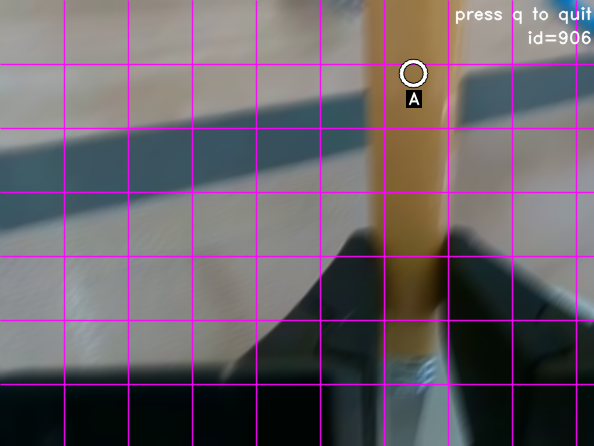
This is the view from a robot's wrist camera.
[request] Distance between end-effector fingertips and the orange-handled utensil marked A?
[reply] About 43 mm
